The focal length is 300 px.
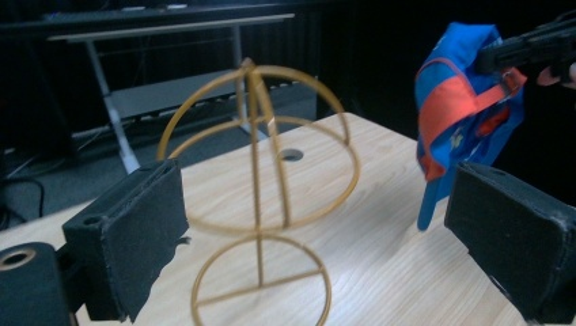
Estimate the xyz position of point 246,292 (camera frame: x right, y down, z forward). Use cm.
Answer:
(-4.8, 14.9, 34.0)

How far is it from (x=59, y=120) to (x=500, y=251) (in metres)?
1.697

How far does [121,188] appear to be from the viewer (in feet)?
0.240

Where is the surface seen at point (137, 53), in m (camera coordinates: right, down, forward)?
(-0.877, -0.640, 1.709)

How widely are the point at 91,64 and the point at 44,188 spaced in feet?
2.181

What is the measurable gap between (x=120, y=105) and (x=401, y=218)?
62.44 inches

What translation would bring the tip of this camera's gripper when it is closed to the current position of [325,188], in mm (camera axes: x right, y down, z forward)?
(54, 35, 392)

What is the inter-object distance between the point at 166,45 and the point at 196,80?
0.299 meters

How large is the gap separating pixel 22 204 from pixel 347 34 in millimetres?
1749

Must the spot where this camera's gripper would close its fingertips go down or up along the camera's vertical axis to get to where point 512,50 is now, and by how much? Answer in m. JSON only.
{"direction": "up", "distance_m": 0.112}

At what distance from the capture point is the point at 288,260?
37.8 cm

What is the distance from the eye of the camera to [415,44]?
1.328 meters

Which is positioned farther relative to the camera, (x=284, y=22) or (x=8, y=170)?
(x=284, y=22)

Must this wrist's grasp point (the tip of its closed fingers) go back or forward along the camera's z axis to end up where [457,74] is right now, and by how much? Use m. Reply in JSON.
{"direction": "forward", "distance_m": 0.151}

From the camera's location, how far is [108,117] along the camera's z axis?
1.826 meters

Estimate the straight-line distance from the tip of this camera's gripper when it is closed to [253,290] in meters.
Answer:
0.271

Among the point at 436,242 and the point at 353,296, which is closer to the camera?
the point at 353,296

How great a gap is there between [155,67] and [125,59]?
0.557 ft

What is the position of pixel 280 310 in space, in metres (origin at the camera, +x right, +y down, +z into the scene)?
(-0.008, 0.161, 0.322)

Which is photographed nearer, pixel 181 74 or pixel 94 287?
pixel 94 287

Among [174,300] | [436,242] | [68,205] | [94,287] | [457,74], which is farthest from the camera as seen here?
[68,205]

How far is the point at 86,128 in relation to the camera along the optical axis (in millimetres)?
1779

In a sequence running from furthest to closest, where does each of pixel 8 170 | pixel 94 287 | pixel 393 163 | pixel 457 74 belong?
1. pixel 8 170
2. pixel 393 163
3. pixel 457 74
4. pixel 94 287

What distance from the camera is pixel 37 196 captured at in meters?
1.410

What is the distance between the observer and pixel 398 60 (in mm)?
1428

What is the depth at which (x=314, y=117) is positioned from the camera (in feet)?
7.047

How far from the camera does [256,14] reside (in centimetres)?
128.9
